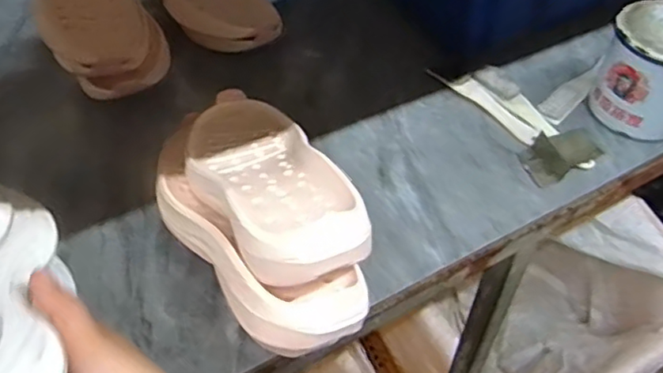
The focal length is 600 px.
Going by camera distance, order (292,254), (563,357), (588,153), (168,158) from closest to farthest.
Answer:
(292,254) < (168,158) < (588,153) < (563,357)

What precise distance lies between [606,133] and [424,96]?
0.626 feet

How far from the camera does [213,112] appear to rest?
0.543 metres

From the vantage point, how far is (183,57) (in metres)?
0.695

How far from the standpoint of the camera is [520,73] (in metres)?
0.690

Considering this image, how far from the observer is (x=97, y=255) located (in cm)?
51.0

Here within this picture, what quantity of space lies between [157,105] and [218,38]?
10.0cm

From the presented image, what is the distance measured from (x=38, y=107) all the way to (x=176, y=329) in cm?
32.6

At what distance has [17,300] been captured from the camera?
341mm

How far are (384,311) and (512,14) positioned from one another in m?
0.386

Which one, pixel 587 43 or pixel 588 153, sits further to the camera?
pixel 587 43

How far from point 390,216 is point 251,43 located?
26.2 cm

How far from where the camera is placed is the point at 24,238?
1.267 feet

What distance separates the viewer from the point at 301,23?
2.503 ft

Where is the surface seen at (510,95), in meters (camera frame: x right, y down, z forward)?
(0.192, -0.098, 0.646)

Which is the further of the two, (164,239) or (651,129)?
(651,129)

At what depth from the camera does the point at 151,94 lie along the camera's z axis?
654 mm

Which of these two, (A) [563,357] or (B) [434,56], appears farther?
(A) [563,357]

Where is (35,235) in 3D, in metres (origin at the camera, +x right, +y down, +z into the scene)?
(-0.194, 0.032, 0.396)

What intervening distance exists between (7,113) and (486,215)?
1.646 ft

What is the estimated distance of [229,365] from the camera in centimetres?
44.7

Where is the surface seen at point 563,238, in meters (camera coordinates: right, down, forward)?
(0.422, 0.094, 1.096)

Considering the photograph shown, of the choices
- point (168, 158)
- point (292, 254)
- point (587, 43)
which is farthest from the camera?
point (587, 43)
